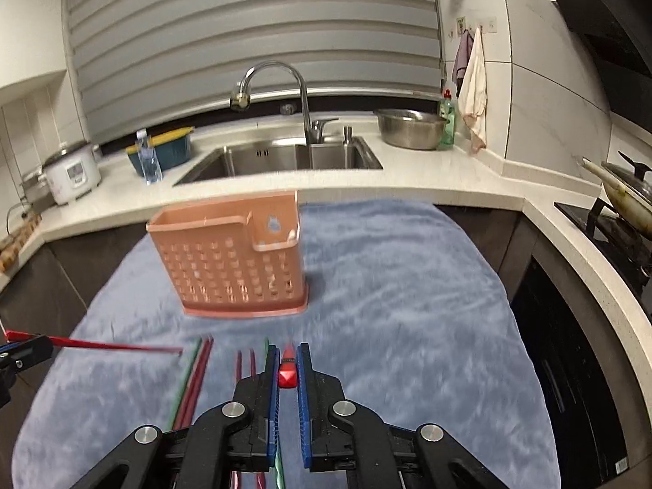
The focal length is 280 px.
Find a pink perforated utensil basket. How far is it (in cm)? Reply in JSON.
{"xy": [230, 252], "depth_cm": 31.9}
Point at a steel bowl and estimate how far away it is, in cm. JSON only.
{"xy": [410, 129], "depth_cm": 73.6}
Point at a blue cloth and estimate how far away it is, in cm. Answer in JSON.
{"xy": [407, 316], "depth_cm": 33.4}
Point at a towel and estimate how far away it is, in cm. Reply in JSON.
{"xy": [473, 96], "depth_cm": 56.6}
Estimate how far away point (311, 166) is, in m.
0.979
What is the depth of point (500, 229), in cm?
59.4
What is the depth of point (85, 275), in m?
0.849
